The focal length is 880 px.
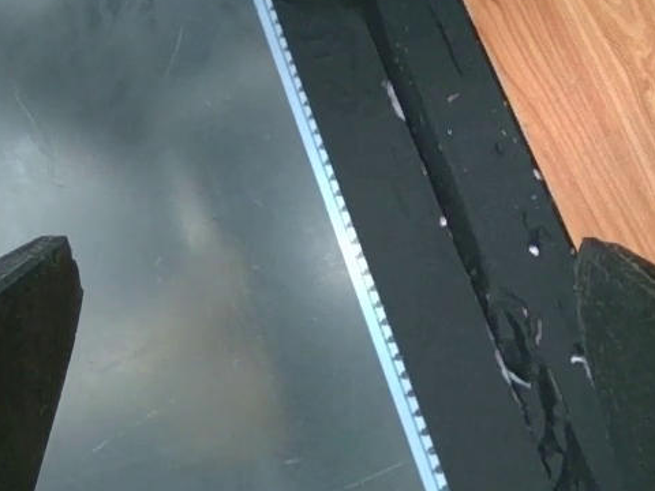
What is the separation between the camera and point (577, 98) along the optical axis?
0.508 meters

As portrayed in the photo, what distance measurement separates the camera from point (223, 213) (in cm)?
59.4

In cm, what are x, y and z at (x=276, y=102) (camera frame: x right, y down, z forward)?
(-3.4, -9.7, 58.8)

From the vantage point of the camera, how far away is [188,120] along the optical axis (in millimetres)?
614

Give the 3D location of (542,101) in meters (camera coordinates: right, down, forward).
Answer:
(0.128, -0.086, 0.517)

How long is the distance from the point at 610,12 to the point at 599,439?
0.794 ft

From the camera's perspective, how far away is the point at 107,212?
63.3 cm

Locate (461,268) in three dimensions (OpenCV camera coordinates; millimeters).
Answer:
(79, 12, 522)

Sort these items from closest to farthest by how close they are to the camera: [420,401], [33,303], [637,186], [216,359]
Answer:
1. [33,303]
2. [637,186]
3. [420,401]
4. [216,359]

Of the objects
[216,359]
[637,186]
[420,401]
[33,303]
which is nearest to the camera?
[33,303]

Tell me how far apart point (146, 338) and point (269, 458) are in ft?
0.395

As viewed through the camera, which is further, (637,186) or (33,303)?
(637,186)

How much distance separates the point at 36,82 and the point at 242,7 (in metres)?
0.186

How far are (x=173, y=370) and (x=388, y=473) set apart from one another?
16.1 cm

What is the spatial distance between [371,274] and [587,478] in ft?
0.543

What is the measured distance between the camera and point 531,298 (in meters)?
0.505

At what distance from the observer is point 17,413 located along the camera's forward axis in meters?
0.122

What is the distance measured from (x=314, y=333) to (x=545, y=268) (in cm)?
14.7

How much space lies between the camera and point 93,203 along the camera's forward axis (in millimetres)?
639

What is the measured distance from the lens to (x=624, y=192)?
1.614 feet

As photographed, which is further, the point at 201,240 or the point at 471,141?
the point at 201,240

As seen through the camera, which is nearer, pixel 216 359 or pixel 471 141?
pixel 471 141

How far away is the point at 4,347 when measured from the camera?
0.117 metres
